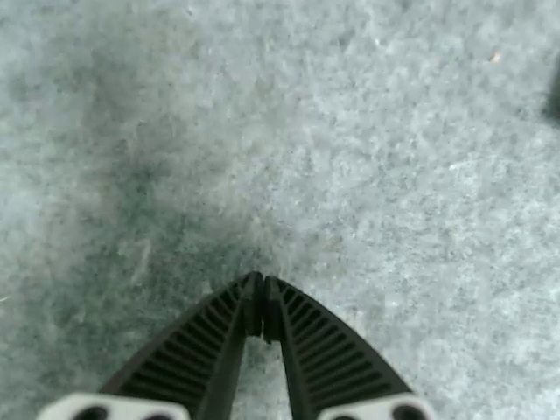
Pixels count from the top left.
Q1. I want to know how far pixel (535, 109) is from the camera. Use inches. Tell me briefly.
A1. Its depth is about 5.4 in.

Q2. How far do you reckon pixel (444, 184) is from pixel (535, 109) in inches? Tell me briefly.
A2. That's roughly 1.6 in.

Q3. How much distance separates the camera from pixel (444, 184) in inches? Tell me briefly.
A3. 5.4 in.

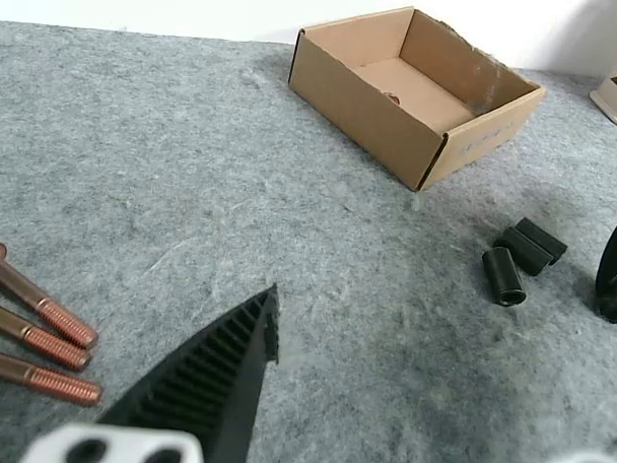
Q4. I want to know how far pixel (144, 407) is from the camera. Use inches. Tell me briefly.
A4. Its depth is about 3.3 in.

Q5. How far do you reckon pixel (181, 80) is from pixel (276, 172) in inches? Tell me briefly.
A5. That's roughly 4.9 in.

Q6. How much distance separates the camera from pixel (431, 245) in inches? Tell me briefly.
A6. 12.1 in.

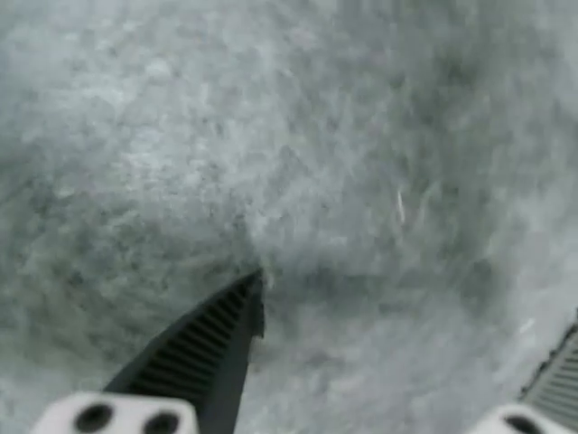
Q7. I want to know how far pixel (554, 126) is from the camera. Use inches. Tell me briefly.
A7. Its depth is about 5.2 in.

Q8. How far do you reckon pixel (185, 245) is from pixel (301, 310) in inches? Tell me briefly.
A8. That's roughly 1.7 in.

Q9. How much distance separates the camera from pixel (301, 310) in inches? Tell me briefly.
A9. 5.2 in.

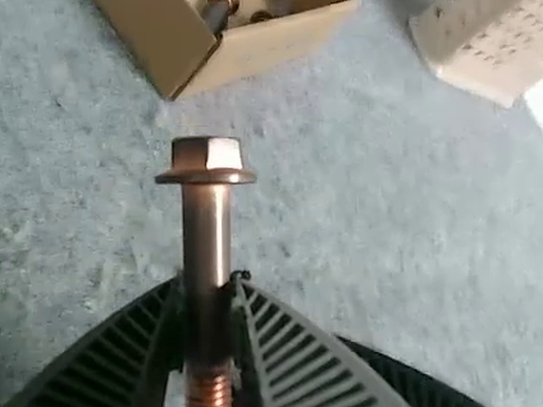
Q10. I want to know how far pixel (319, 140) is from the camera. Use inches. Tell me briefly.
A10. Its depth is about 15.1 in.

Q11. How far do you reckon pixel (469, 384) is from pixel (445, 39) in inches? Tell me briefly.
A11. That's roughly 12.2 in.

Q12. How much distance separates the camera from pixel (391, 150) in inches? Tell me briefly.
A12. 17.1 in.

